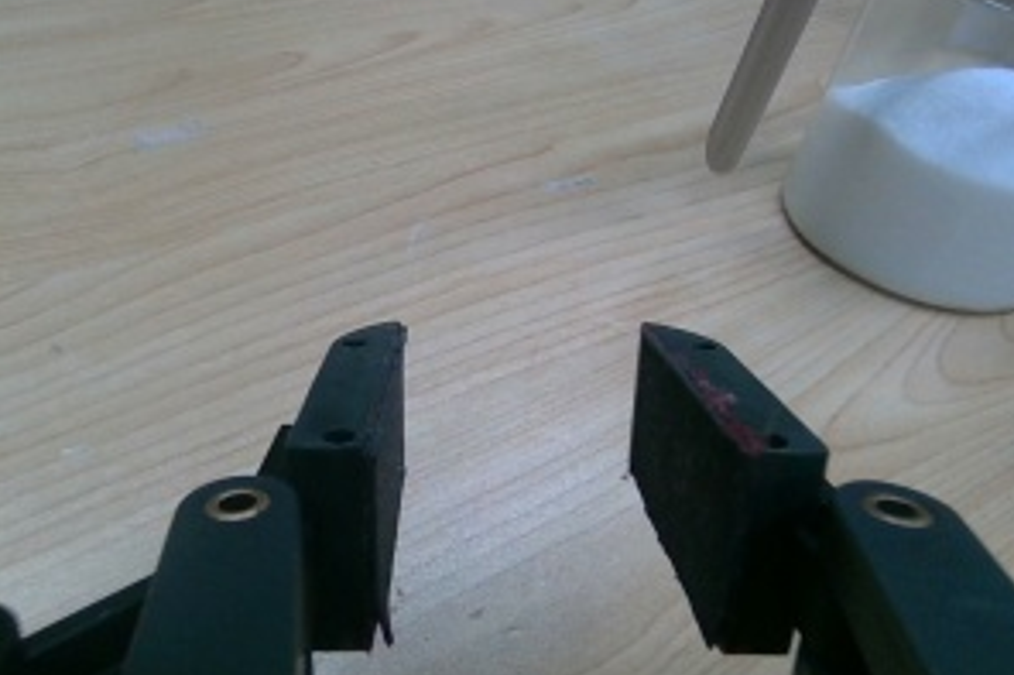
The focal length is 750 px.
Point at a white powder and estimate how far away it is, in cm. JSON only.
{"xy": [960, 176], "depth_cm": 17.9}
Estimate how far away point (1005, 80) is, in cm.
16.5
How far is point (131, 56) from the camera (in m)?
0.266
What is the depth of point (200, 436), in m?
0.154
